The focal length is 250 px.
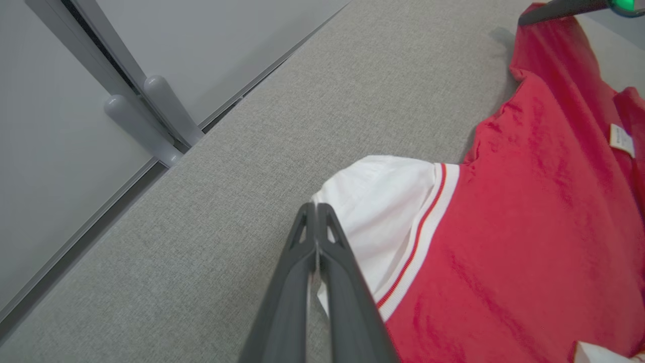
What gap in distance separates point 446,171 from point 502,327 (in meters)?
0.115

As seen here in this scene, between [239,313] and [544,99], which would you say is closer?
[239,313]

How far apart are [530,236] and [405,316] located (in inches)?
4.54

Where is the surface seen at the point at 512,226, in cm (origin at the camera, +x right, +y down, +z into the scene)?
(14.6, 2.6, 18.4)

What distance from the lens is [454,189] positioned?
19.3 cm

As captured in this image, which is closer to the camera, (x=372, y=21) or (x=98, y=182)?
(x=372, y=21)

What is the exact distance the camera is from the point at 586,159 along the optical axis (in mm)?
202

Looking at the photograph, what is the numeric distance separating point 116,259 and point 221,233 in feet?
0.262

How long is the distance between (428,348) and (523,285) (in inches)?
3.23

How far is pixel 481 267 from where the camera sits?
172mm

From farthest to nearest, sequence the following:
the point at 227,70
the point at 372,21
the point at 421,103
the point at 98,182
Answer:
the point at 227,70 > the point at 98,182 > the point at 372,21 > the point at 421,103

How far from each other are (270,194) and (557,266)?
0.221 m

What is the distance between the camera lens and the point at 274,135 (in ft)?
0.743

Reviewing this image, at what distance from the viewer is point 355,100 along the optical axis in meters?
0.246

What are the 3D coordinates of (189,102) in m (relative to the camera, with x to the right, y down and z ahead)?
(-0.282, -0.191, 0.519)

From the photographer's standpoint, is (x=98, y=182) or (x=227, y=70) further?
(x=227, y=70)

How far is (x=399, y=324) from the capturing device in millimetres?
157

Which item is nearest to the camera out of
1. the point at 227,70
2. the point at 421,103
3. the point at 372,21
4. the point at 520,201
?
the point at 520,201

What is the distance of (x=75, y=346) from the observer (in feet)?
0.501

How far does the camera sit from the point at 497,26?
329 mm

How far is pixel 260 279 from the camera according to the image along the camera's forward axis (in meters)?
0.173

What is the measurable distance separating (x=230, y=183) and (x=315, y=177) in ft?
0.232

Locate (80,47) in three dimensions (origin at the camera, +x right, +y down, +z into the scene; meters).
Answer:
(-0.315, -0.189, 0.302)
